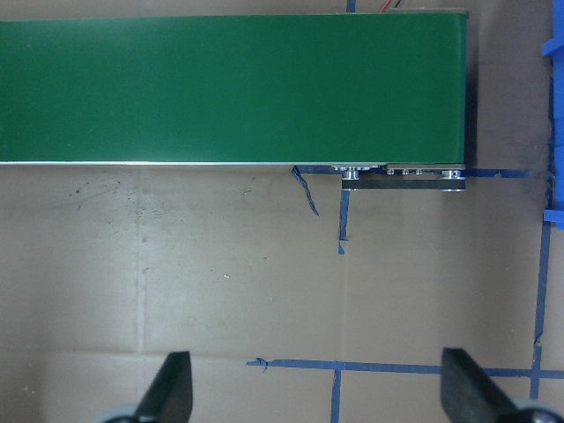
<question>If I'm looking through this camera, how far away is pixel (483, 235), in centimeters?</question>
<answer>48.5 centimeters.</answer>
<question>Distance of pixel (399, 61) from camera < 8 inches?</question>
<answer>No.</answer>
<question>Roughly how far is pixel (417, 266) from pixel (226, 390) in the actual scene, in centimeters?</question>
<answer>27.9 centimeters.</answer>
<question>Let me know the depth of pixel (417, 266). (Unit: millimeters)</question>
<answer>491 millimeters.</answer>
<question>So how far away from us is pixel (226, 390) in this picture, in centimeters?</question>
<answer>50.9 centimeters.</answer>
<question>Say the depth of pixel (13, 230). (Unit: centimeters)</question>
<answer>51.2 centimeters.</answer>
